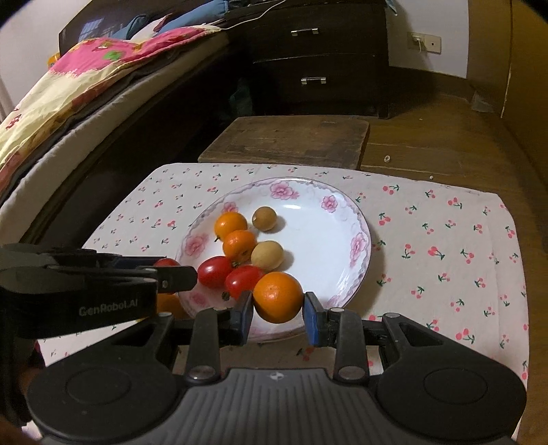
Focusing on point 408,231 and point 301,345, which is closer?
point 301,345

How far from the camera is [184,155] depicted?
64.9cm

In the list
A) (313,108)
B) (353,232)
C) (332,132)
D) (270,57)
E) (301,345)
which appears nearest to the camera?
(301,345)

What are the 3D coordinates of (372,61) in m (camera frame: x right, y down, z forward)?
(0.326, -0.605, 0.677)

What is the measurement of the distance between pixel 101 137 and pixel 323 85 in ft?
2.495

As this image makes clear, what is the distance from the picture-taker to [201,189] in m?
0.368

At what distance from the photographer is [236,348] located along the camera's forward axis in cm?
20.3

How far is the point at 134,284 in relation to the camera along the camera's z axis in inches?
4.21

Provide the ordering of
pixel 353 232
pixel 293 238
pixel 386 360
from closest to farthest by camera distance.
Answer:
1. pixel 386 360
2. pixel 353 232
3. pixel 293 238

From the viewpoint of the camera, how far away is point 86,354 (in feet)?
0.169

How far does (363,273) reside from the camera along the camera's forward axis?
186mm

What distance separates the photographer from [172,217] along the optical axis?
1.119ft

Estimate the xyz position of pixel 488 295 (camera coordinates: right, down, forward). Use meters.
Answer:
(0.195, 0.053, 0.172)

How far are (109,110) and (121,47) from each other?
45.7 cm

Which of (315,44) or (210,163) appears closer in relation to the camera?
(210,163)

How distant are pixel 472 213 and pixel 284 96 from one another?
2.857ft

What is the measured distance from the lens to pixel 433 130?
762 mm

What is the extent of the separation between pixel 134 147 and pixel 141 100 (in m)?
0.118

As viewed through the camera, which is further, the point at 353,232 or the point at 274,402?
the point at 353,232

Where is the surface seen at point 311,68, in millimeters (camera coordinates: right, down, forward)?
(122, -610, 770)

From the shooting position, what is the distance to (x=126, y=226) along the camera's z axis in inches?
13.68

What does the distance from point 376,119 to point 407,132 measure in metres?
0.138

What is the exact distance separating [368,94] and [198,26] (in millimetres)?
644
